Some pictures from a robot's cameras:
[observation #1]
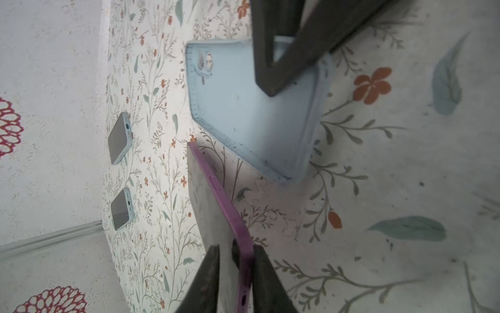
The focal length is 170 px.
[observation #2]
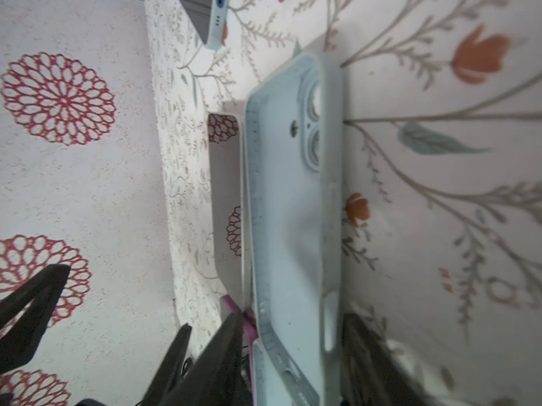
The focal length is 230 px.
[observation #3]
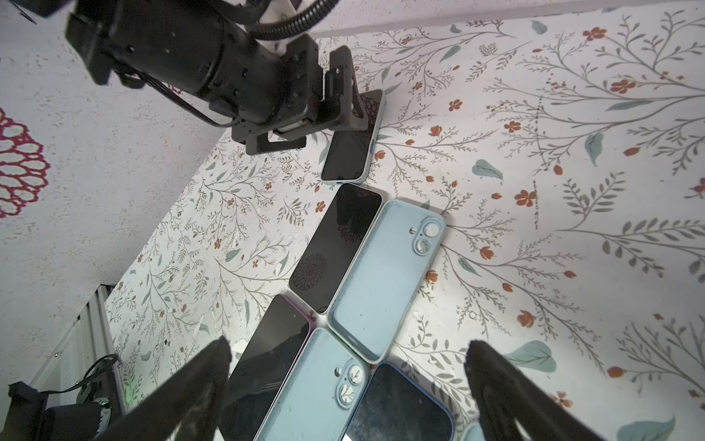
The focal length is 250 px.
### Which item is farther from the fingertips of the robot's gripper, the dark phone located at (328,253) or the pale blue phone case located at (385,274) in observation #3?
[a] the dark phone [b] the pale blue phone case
a

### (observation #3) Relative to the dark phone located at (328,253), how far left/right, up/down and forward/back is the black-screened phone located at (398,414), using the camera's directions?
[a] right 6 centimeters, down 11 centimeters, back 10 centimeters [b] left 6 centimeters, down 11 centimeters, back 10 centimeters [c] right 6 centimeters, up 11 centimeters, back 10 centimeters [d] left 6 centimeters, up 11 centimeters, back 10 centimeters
a

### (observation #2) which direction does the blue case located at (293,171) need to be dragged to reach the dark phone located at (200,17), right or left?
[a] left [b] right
a

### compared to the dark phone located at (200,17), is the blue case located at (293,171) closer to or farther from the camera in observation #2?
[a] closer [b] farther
a

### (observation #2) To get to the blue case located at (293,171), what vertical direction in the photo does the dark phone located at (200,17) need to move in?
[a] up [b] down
b

